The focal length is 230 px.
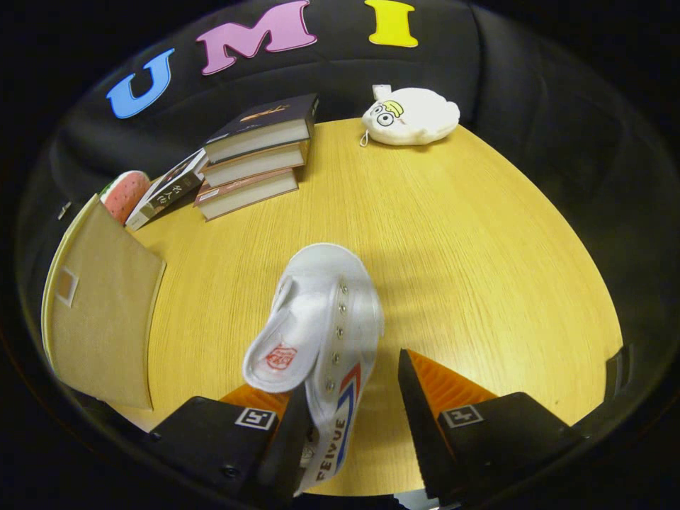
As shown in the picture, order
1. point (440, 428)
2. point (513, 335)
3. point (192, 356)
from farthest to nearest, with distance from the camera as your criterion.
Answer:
point (192, 356)
point (513, 335)
point (440, 428)

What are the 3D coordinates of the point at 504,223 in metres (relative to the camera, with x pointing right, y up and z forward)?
(0.212, 0.050, 0.245)

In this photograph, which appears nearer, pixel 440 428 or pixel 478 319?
pixel 440 428

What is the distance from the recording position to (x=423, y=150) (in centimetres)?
36.8

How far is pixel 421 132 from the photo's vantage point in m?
0.334

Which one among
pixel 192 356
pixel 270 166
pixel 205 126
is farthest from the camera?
pixel 205 126

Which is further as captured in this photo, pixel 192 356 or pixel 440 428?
pixel 192 356

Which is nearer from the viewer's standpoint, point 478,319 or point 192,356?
point 478,319

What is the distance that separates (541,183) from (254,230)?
35.07 inches

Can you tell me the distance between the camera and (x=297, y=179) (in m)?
0.368

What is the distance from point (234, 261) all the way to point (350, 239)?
0.512ft

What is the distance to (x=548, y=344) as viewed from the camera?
0.486 ft

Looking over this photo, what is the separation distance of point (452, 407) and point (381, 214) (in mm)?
256

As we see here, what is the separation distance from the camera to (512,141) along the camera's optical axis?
57.7 cm

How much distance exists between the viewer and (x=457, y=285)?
0.214 meters

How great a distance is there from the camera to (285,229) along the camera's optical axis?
0.304 metres

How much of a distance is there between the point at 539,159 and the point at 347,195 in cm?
75.8

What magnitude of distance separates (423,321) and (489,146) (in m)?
0.449

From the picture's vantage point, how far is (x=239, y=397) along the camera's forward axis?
3.38 inches

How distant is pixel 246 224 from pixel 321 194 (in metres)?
0.124

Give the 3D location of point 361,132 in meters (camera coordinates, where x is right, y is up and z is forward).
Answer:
(0.041, 0.312, 0.446)

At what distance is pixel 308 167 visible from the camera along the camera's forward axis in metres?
0.385

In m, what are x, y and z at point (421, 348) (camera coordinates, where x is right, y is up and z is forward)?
(0.073, -0.097, 0.186)
